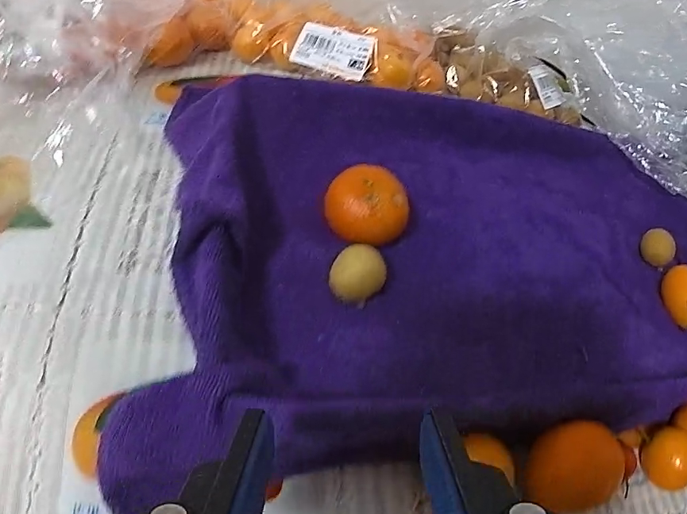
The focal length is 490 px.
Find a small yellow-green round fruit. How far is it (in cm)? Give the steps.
Position in the image: (357, 273)
Opposite edges: (332, 293), (381, 255)
Span in the image = sqrt((381 - 332)^2 + (293 - 255)^2) = 62 px
Actual span ≈ 2.7 cm
Distance = focal length * actual span / span in the image = 490 * 2.7 / 62 = 21.3 cm
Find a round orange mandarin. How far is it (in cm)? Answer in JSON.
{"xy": [367, 204], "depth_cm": 22.5}
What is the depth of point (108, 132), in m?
0.27
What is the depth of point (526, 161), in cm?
31.9
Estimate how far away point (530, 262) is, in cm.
26.4
